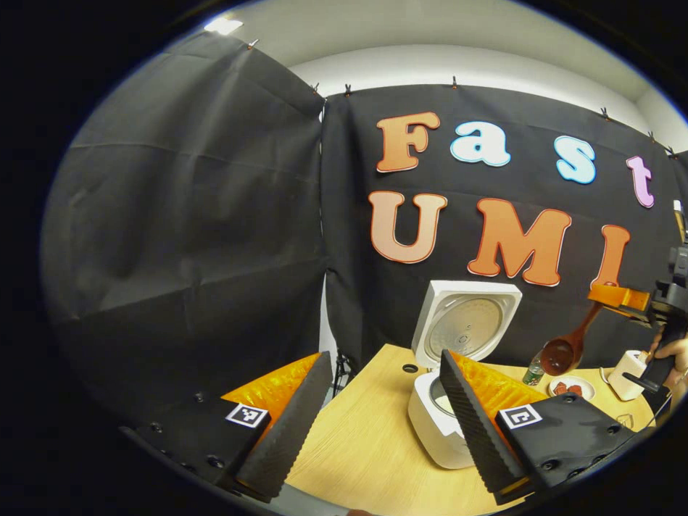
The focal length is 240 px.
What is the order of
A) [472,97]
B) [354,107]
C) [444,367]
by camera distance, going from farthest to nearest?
[354,107]
[472,97]
[444,367]

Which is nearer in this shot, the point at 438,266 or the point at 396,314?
the point at 438,266

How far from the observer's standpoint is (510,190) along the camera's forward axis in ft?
2.02

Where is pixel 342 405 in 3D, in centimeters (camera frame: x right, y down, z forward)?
(-2.4, 42.7, 48.4)

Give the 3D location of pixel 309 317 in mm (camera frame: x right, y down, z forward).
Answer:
(-158, 295, 995)

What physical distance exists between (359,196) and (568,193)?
847 millimetres

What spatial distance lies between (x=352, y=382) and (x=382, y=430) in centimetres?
22.1

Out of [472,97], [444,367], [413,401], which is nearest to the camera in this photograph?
[444,367]

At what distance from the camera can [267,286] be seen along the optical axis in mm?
743

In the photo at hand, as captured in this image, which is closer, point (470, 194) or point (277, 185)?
point (470, 194)

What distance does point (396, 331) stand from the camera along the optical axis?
0.90m

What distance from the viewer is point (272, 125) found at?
737mm

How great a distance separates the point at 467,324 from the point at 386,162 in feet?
2.45

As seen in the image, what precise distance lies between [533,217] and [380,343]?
0.87m

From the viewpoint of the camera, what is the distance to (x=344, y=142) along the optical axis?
966mm

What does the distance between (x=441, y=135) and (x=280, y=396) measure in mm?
979

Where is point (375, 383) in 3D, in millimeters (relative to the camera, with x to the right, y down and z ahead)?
(76, 423, 590)

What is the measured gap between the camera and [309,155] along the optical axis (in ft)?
3.11

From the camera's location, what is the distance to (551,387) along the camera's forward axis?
0.39 m

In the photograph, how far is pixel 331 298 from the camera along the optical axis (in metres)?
1.04

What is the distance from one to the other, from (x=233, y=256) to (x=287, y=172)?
427 millimetres

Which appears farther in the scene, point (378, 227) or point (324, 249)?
point (324, 249)

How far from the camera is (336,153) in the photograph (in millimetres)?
975
